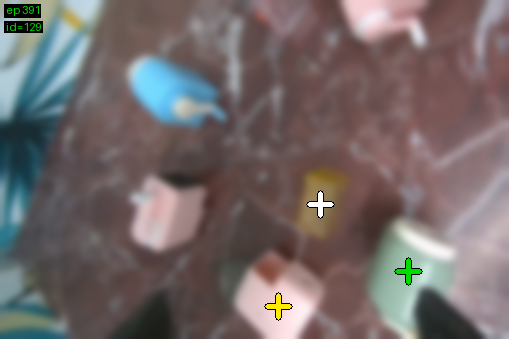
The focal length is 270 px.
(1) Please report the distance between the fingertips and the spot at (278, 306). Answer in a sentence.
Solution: The spot at (278, 306) lies roughly 20.5 centimetres from the fingertips.
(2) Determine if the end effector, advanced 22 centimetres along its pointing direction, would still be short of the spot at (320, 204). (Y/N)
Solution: N
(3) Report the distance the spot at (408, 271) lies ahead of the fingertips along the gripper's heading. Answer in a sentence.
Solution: The approach-axis offset between the TCP and the spot at (408, 271) is 8.0 centimetres.
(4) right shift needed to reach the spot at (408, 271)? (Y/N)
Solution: Y
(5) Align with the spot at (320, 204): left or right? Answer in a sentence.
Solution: Horizontally, the spot at (320, 204) is offset from the gripper to the right.
